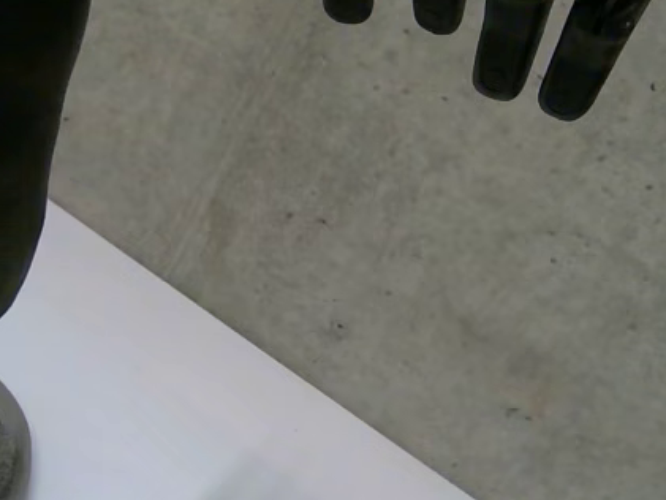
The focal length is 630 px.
In camera coordinates, the point at x=453, y=299 has a depth of 25.9 in.
In the real scene, the point at x=652, y=108 and the point at x=388, y=132 are separated by 9.8 in, point to point.
The nearer to the camera, of the point at x=388, y=132 and the point at x=86, y=366, is the point at x=86, y=366.
The point at x=652, y=108 has a depth from the camera of 22.8 in.
The z-distance from the camera to the point at x=491, y=367 is 25.8 in.
The camera depth at the point at x=619, y=130 is 23.2 in.
